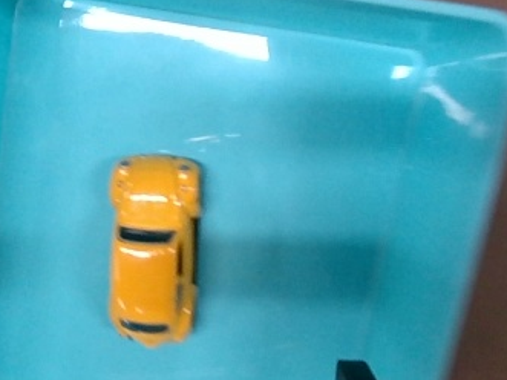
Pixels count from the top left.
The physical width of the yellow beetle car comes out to 1.8 in.
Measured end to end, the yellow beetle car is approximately 4.0 in.
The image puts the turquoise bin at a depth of 12.4 in.
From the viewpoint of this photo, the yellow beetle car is 12.1 in away.
